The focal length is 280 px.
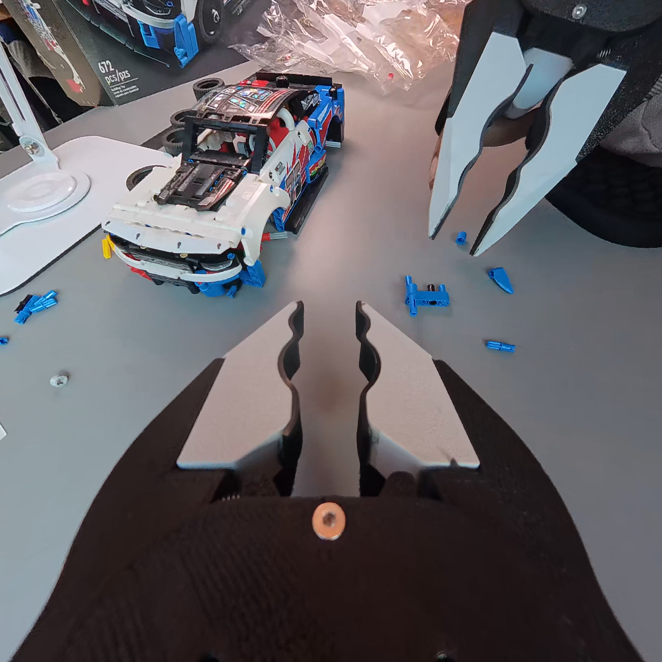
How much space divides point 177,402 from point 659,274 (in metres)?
0.32

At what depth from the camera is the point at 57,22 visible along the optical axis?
1.077 ft

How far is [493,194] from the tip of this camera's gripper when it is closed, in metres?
0.22

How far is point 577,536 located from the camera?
0.05 m

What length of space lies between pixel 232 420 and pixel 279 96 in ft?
0.88

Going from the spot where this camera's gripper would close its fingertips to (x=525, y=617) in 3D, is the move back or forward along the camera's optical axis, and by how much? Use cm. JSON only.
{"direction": "back", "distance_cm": 11.3}

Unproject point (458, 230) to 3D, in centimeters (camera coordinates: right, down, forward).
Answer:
(11.1, -8.8, 24.2)

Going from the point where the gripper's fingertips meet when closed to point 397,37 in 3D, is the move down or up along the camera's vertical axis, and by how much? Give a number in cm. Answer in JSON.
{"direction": "up", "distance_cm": 37.0}

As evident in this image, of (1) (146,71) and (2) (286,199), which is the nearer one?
(2) (286,199)

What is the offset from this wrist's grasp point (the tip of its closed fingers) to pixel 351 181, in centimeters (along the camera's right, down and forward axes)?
(2.1, -14.0, 13.3)

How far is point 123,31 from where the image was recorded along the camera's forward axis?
35.9cm

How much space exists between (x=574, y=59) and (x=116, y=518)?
0.27 meters

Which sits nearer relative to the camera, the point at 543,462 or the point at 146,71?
the point at 543,462

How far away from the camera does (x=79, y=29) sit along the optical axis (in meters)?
0.34

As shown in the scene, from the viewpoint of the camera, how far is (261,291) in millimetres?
216

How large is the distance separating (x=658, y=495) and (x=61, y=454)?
12.54 inches

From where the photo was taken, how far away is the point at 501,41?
14.5cm

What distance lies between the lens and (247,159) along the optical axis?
0.716 feet

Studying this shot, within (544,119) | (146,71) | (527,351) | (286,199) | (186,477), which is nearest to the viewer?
(186,477)

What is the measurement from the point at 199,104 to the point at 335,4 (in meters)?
0.41

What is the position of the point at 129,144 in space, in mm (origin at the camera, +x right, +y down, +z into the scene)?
(-243, -224, 335)

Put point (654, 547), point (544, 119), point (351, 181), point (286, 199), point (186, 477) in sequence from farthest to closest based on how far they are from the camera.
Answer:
point (351, 181)
point (286, 199)
point (544, 119)
point (654, 547)
point (186, 477)

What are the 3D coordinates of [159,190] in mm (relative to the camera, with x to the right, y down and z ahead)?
(-130, -107, 210)

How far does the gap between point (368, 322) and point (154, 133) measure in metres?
0.42

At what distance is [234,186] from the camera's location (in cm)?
20.7

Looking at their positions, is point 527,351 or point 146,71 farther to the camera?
point 146,71

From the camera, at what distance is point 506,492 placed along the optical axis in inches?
2.30
